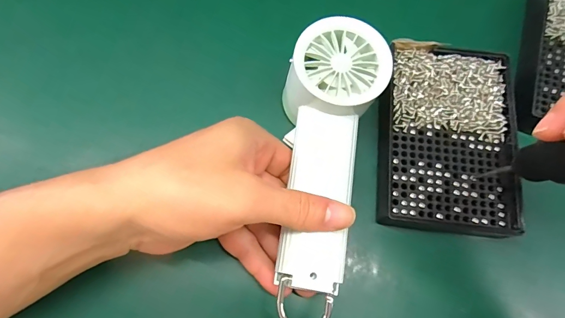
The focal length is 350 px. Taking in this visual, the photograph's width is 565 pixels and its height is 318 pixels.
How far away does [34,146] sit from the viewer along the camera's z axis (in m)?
0.314

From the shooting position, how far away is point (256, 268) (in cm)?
22.9

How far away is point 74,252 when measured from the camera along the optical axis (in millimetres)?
178

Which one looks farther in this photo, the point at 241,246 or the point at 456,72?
the point at 456,72

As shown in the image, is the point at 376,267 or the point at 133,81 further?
the point at 133,81

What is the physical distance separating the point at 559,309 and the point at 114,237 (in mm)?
289

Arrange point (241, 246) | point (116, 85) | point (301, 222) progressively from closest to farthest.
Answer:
point (301, 222), point (241, 246), point (116, 85)

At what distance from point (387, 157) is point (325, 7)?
28.8cm

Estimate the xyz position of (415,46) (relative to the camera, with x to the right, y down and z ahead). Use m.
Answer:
(0.101, -0.087, 0.285)

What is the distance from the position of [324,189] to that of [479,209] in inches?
4.48

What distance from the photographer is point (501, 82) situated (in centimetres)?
27.9

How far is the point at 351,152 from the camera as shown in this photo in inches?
9.19

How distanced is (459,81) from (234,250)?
0.676 feet

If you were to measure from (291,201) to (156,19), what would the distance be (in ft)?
1.094

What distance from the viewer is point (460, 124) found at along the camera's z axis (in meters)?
0.271

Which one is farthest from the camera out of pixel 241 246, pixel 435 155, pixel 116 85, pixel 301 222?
pixel 116 85

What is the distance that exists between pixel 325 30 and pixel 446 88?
105mm

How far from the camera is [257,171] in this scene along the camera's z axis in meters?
0.225

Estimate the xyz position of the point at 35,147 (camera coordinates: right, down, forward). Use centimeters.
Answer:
(-23.7, -1.1, 31.5)

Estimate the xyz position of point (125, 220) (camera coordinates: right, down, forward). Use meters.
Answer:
(-0.080, 0.031, 0.172)

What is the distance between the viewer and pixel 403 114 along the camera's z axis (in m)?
0.271

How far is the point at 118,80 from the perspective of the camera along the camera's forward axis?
39.4 centimetres
